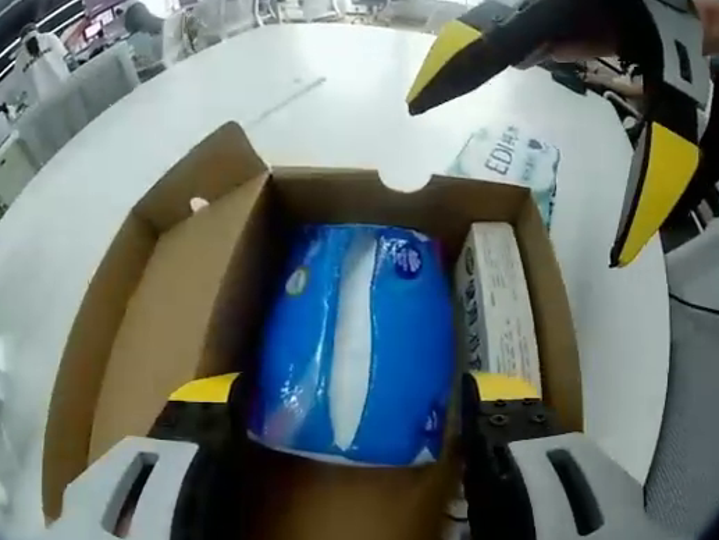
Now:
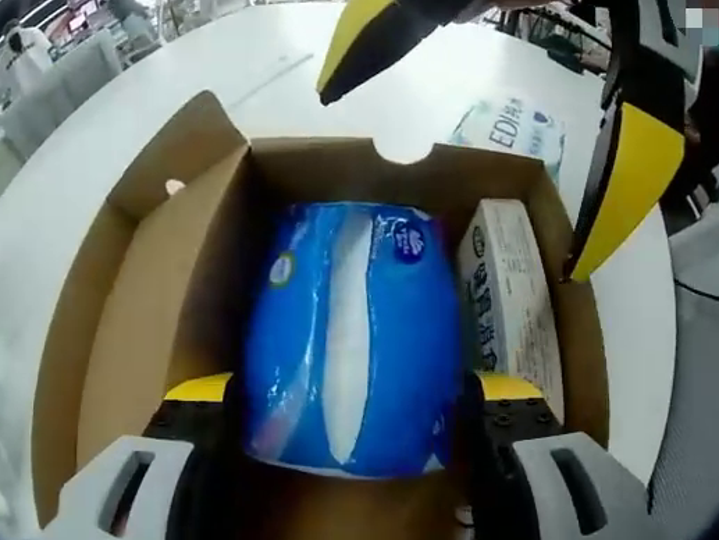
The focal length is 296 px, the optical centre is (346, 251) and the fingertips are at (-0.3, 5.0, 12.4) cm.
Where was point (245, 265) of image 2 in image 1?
[263, 277]
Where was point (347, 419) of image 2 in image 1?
[348, 413]
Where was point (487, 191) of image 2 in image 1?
[479, 215]
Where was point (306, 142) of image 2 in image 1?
[321, 172]
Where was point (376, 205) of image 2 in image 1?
[380, 227]
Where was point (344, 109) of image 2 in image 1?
[355, 134]
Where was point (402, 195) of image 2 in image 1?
[403, 219]
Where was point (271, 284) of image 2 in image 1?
[287, 294]
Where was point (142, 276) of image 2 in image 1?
[169, 283]
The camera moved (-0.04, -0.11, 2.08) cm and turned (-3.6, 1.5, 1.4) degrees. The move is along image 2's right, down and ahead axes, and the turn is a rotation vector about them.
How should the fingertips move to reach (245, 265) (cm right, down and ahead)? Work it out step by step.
In image 1: (263, 277)
Lens distortion: too large to triangulate
Depth ≈ 13.3 cm
Right of the camera ≈ -4.7 cm
Down from the camera ≈ 0.7 cm
From the fingertips = (right, down, depth) - fingertips = (-4.7, 0.7, 13.3) - (-0.3, 5.0, 12.4) = (-4.4, -4.3, 0.9) cm
If I closed now, would that point be between the fingertips? no
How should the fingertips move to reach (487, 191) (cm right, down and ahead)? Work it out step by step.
In image 1: (479, 215)
Lens distortion: too large to triangulate
Depth ≈ 13.8 cm
Right of the camera ≈ 7.3 cm
Down from the camera ≈ -3.1 cm
From the fingertips = (right, down, depth) - fingertips = (7.3, -3.1, 13.8) - (-0.3, 5.0, 12.4) = (7.6, -8.1, 1.4) cm
If I closed now, would that point be between the fingertips? no
